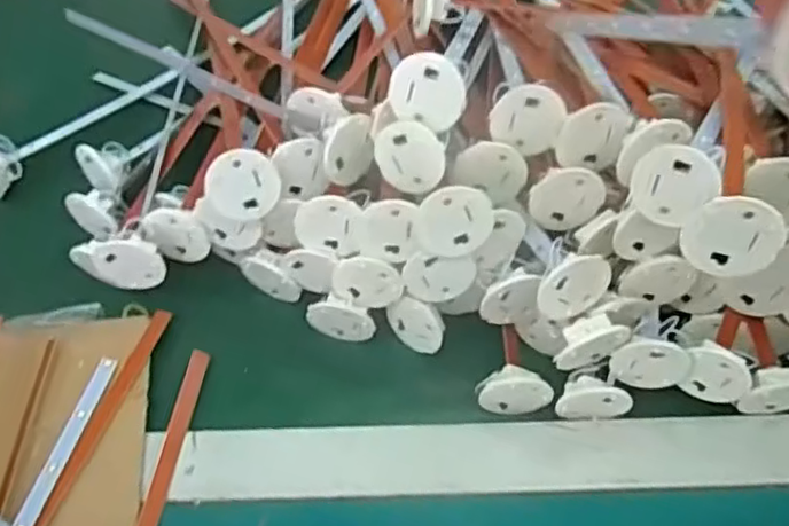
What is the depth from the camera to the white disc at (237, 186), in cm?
38.5
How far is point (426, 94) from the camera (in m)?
0.365
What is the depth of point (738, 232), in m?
0.302
